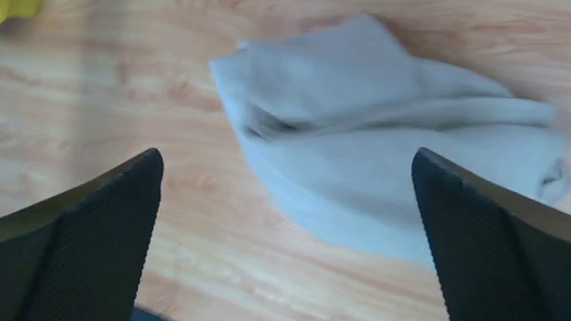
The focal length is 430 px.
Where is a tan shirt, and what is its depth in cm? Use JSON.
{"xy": [385, 135], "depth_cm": 36.6}
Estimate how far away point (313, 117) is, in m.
0.391
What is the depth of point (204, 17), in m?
0.462
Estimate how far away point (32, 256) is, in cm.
7.4
